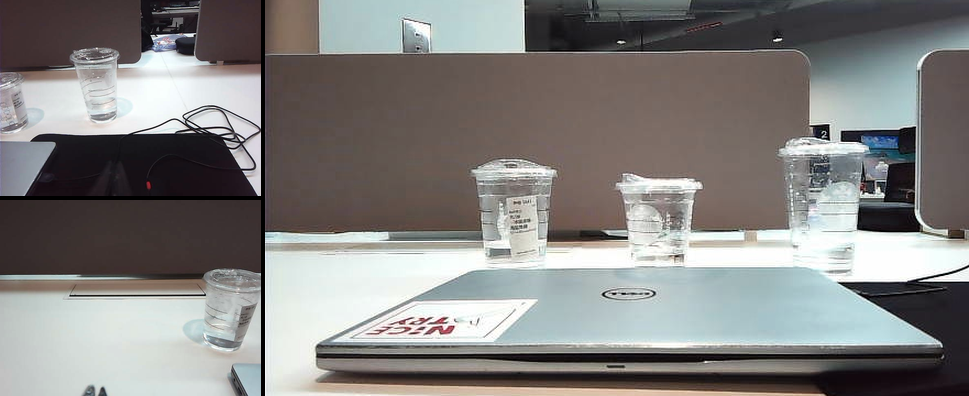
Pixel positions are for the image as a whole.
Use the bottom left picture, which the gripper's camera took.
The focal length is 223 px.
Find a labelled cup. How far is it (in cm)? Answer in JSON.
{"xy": [233, 310], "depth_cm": 36.2}
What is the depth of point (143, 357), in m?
0.389
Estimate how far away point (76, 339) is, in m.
0.448
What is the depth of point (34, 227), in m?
0.685
